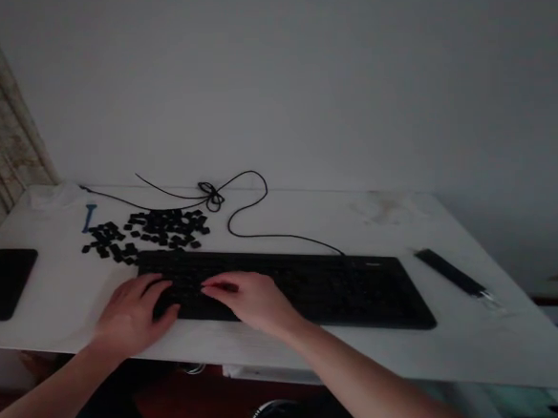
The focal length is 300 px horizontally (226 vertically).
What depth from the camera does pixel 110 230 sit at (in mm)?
494

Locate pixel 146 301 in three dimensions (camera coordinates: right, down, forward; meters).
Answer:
(-0.167, 0.166, 0.362)

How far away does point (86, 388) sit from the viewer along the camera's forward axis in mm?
261

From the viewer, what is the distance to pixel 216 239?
1.771 ft

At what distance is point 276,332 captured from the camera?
1.137 feet

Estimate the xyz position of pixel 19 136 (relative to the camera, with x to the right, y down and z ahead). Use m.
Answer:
(-0.443, -0.181, 0.416)

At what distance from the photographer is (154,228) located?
1.735 ft

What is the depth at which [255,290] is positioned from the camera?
0.38 meters

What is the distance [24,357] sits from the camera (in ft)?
1.88

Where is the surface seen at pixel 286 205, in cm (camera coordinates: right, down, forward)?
(1.0, -0.8, 65.6)

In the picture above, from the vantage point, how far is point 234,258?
1.684 feet

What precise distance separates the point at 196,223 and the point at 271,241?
141mm

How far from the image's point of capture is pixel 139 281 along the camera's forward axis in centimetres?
38.6

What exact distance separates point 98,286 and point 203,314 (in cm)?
17.3

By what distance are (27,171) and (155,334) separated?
503mm
